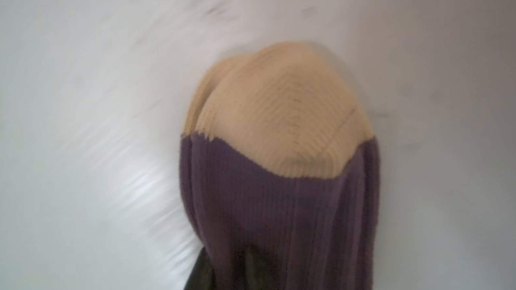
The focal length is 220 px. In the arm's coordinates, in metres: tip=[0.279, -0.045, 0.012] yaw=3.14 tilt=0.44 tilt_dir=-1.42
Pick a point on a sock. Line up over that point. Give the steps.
Sock: at (280, 160)
Where the gripper would land: (229, 262)
Offset right in the image: about 0.022 m
Offset up in the image: about 0.041 m
Image right, in the arm's axes = (cos(yaw), sin(yaw)) = (cos(3.14), sin(3.14)) = (-1.000, 0.002)
Image up, in the arm's axes = (-sin(yaw), cos(yaw)) = (-0.002, -1.000)
Move = offset right * image right + offset up * image up = 0.022 * (-1.000, 0.002) + 0.041 * (-0.002, -1.000) = (-0.022, -0.041) m
Goal = tip + move = (0.279, -0.045) + (-0.022, -0.041) = (0.257, -0.086) m
Distance to move = sqrt((-0.022)^2 + (-0.041)^2) = 0.047 m
Already lined up (within 0.02 m)? 0.047 >= 0.02, so no
